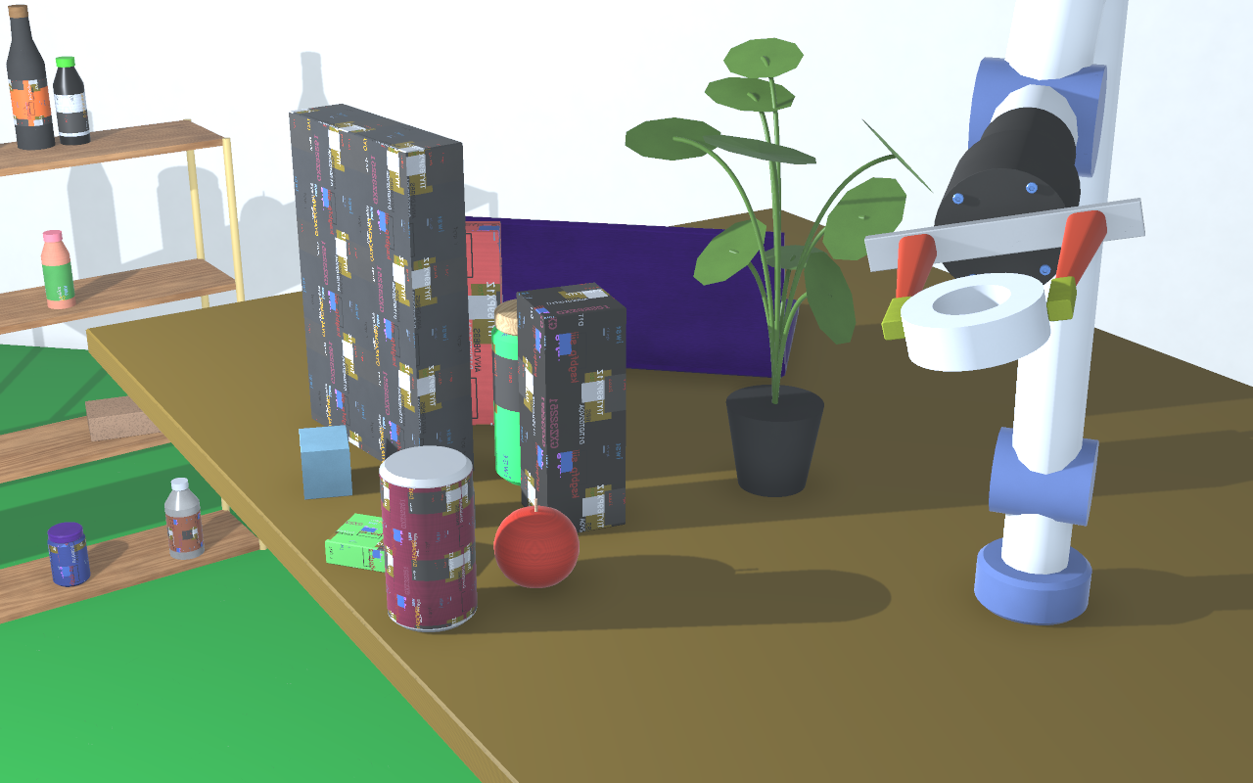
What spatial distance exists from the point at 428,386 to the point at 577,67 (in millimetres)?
2318

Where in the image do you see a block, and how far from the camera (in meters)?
[325,462], 1.354 meters

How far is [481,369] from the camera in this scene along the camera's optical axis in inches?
58.72

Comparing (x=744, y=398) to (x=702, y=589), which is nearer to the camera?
(x=702, y=589)

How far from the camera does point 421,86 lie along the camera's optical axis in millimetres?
3637

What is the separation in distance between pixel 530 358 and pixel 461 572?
0.671 feet

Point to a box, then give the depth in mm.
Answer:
(383, 279), 1353 mm

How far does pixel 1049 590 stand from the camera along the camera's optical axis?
3.798 feet

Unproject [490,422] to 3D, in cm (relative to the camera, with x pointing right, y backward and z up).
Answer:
(-12.8, -151.2, -2.9)

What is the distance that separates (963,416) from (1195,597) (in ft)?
1.204

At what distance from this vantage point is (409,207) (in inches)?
50.90

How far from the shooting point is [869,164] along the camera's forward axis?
1.335 metres

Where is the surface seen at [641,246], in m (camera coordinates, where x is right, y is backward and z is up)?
(0.014, -1.501, 0.136)

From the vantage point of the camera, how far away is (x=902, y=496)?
4.505 ft

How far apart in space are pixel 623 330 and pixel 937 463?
35.2 centimetres

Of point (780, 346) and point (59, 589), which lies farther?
point (59, 589)

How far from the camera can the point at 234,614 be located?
281.3 centimetres

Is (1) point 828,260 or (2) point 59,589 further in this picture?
(2) point 59,589

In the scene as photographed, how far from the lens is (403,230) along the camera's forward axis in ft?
4.287
